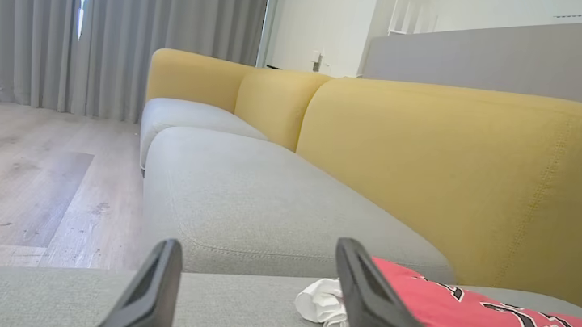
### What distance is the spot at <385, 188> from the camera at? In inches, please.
Somewhere near 43.1 inches.

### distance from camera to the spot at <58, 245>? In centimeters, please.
Approximately 109.6 centimeters.

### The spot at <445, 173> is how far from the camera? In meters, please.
About 0.915 meters from the camera.

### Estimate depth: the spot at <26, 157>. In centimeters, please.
Approximately 180.6 centimeters.

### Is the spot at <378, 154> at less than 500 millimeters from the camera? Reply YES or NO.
NO

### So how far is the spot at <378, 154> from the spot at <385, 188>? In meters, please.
approx 0.116 meters

